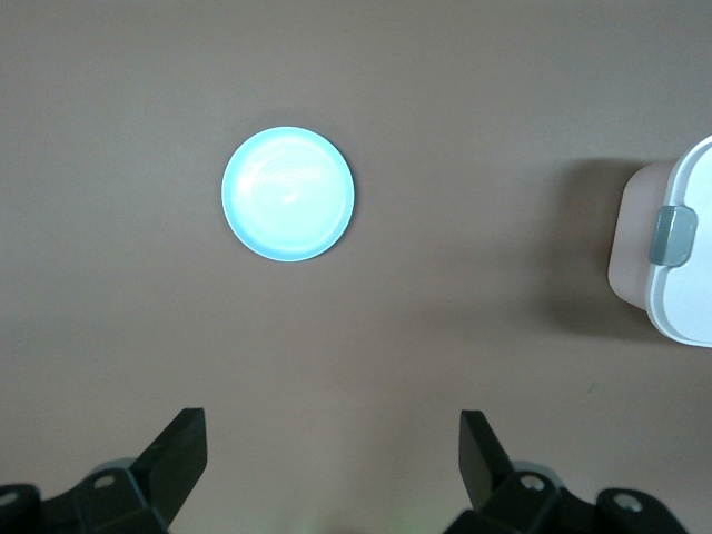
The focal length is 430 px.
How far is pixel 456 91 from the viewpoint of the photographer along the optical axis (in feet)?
1.920

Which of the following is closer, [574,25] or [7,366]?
[574,25]

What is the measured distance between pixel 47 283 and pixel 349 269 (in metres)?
0.455

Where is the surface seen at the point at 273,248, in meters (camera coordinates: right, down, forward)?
(-0.123, -0.033, 0.615)

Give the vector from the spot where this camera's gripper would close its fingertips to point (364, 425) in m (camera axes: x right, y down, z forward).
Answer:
(0.018, 0.176, 0.502)

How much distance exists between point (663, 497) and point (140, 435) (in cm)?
83.1

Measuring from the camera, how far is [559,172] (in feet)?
1.965

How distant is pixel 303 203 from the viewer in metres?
0.608

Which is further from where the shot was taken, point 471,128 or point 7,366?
point 7,366

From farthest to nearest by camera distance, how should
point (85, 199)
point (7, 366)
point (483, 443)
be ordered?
point (7, 366) → point (85, 199) → point (483, 443)

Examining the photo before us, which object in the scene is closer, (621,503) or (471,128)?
(621,503)

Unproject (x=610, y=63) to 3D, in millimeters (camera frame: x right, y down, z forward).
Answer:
(337, -280, 574)

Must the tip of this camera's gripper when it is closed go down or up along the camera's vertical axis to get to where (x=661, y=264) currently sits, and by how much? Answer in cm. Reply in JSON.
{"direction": "up", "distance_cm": 7.1}

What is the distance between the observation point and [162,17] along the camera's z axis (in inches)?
22.79

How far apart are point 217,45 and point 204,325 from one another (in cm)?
39.7

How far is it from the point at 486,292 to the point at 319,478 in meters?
0.393

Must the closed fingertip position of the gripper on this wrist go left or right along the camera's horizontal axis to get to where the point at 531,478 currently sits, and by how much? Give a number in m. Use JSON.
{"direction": "right", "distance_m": 0.052}

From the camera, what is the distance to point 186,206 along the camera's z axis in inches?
24.36

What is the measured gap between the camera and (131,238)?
628 millimetres

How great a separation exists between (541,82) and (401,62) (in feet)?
0.630

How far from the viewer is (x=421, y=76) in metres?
0.583

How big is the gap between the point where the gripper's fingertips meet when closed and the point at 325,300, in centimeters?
47.4

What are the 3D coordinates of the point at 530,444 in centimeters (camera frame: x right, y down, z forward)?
(26.5, 26.8, 66.5)

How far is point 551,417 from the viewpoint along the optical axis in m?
0.657

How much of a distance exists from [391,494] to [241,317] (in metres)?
0.367

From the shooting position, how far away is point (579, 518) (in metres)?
0.099

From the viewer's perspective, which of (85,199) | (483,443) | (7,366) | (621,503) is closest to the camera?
(621,503)
